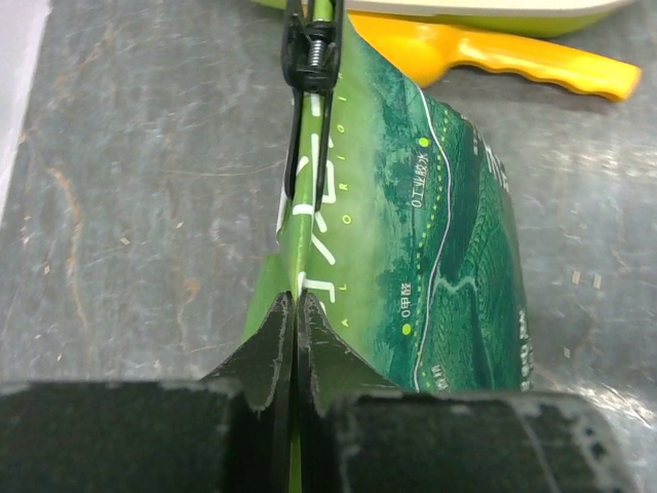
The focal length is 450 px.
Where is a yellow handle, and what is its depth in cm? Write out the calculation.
Location: (575, 69)
Opposite edges: (458, 42), (636, 85)
Size in pixels = sqrt((636 - 458)**2 + (85 - 42)**2) = 183 px
Physical size ~ 11.5 cm
Depth = focal length * physical size / size in pixels = 450 * 11.5 / 183 = 28.3 cm
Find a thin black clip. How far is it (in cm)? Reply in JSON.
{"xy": [312, 38], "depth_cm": 15.6}
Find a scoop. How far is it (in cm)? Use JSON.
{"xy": [424, 46], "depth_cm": 29.6}
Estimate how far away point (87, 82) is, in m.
0.468
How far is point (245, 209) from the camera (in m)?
0.391
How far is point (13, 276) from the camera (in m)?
0.486
